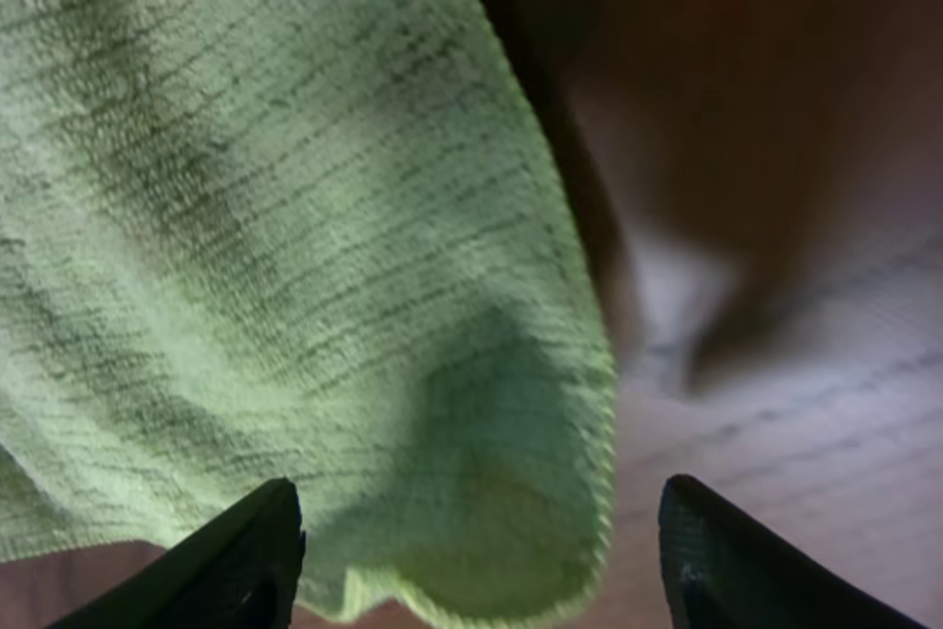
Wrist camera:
<question>gripper axis vs the cloth at (x=255, y=287): inside 1 in?</question>
<answer>no</answer>
<question>What distance is the cloth at (x=255, y=287) from the camera at (inches)? Round it.</question>
<answer>5 in</answer>
